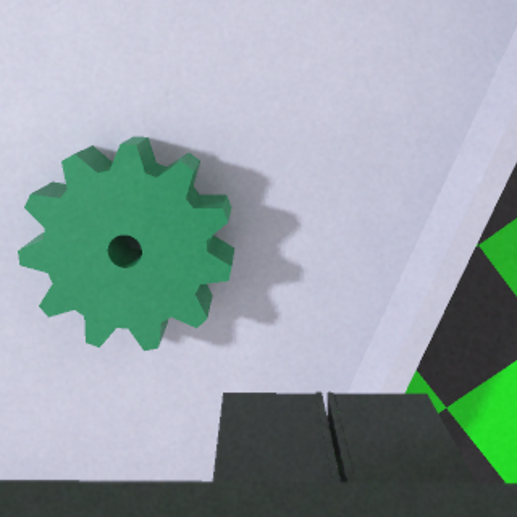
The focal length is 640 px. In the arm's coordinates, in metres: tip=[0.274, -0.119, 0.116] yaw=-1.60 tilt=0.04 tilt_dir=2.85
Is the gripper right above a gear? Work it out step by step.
Gear: pixel (113, 265)
Where the gripper would land: (297, 266)
Offset right in the picture ≈ -0.047 m
Offset up in the picture ≈ 0.005 m
Picture right, in the arm's axes = (cos(yaw), sin(yaw)) = (cos(-1.60), sin(-1.60)) = (-0.029, -1.000)
Picture up, in the arm's axes = (-sin(yaw), cos(yaw)) = (1.000, -0.029)
Move = offset right × picture right + offset up × picture up = -0.047 × (-0.029, -1.000) + 0.005 × (1.000, -0.029) = (0.006, 0.047) m
New position = tip + move = (0.274, -0.119) + (0.006, 0.047) = (0.280, -0.072) m
Distance to move = √(0.006² + 0.047²) = 0.047 m
Lined up (within 0.02 m)? 0.047 ≥ 0.02, so no
